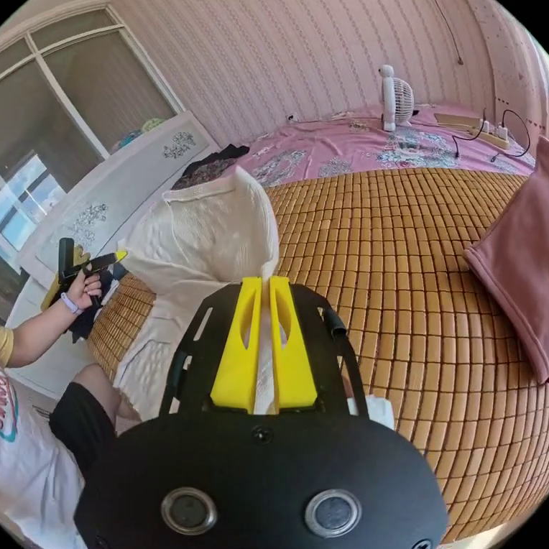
From the viewpoint of this photo, the spot at (x=331, y=162) is 64 cm away.
The spot at (x=282, y=220) and the spot at (x=386, y=430) are 52 cm apart.
Relative to the camera, the spot at (x=108, y=309) sits at a depth of 65 cm.
From the lens, the spot at (x=187, y=118) is about 137 cm away.
Relative to the spot at (x=386, y=430), the spot at (x=393, y=403) is further back by 15 cm.
